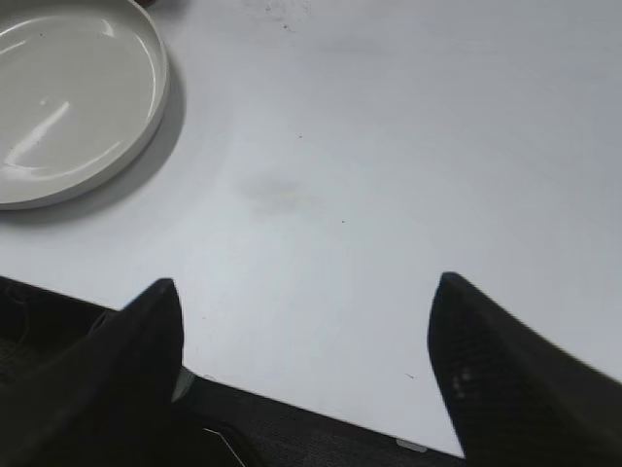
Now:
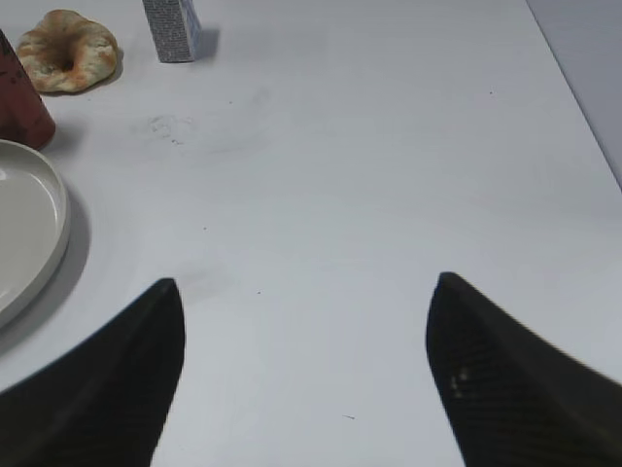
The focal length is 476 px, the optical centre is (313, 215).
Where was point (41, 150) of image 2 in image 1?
[148, 7]
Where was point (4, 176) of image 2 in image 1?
[110, 31]
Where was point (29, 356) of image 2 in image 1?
[110, 225]
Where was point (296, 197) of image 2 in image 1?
[406, 124]
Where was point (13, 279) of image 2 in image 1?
[104, 144]
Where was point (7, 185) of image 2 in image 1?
[111, 42]
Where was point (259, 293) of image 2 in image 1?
[341, 222]
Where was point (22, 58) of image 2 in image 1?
out of view
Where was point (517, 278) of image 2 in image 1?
out of view
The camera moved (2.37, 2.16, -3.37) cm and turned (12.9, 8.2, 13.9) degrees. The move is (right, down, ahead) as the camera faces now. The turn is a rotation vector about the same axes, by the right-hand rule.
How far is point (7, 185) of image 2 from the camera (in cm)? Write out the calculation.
Match in image 1: (111, 42)
Lens distortion: small
With the camera's turn undone = (111, 42) rotated by (-12.9, -8.2, -13.9) degrees = (12, 209)
Parallax in y = 209 − 185 = 24 px
Pixels from centre = 209 − 215 = -6 px
Depth = (focal length × move down − pixels from centre × move ahead) / parallax = (476 × 2.16 − (-6) × (-3.37)) / 24 = (1028.16 − 20.22) / 24 = 1007.94 / 24 = 42.0 cm
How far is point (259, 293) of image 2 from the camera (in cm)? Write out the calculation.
Match in image 1: (341, 222)
Lens distortion: small
With the camera's turn undone = (341, 222) rotated by (-12.9, -8.2, -13.9) degrees = (287, 332)
Parallax in y = 332 − 293 = 39 px
Pixels from centre = 332 − 215 = 117 px
Depth = (focal length × move down − pixels from centre × move ahead) / parallax = (476 × 2.16 − 117 × (-3.37)) / 39 = (1028.16 − (-394.29)) / 39 = 1422.45 / 39 = 36.5 cm
